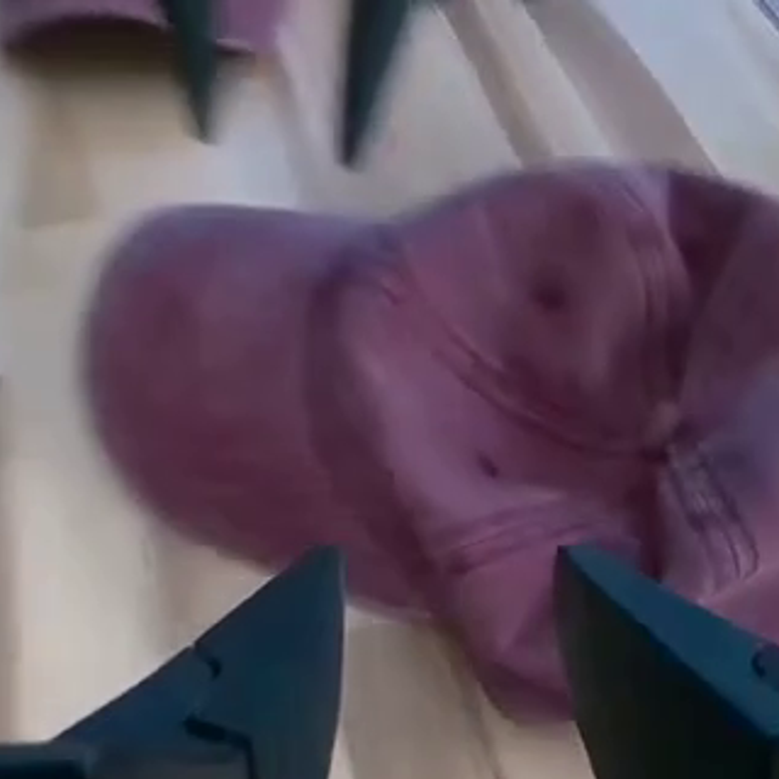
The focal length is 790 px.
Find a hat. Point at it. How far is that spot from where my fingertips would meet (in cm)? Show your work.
Where the fingertips would meet: pixel (458, 574), depth ≈ 10.9 cm
Hat: pixel (592, 356), depth ≈ 24.8 cm
Ahead = object depth - fingertip depth = 24.8 - 10.9 = 13.9 cm
Right of the fingertips ≈ 5.6 cm
Down from the fingertips ≈ -4.4 cm
Straight-line distance = √(ahead² + right² + down²) = √(13.9² + 5.6² + (-4.4)²) = 15.6 cm
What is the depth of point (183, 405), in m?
0.253
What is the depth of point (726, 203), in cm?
24.6
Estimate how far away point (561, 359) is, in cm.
24.9
